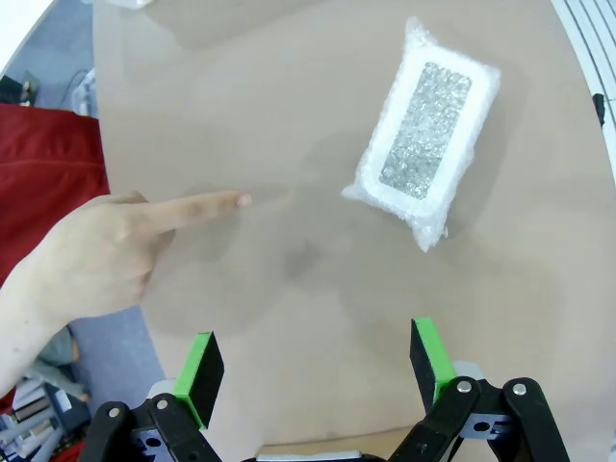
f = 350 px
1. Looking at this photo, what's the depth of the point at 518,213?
291 mm
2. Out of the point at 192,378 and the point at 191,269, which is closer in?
the point at 192,378
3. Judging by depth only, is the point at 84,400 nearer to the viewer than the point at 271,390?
no
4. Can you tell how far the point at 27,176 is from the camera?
399 mm
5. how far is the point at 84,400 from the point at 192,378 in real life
2711 mm
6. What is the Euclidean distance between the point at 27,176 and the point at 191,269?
313 mm
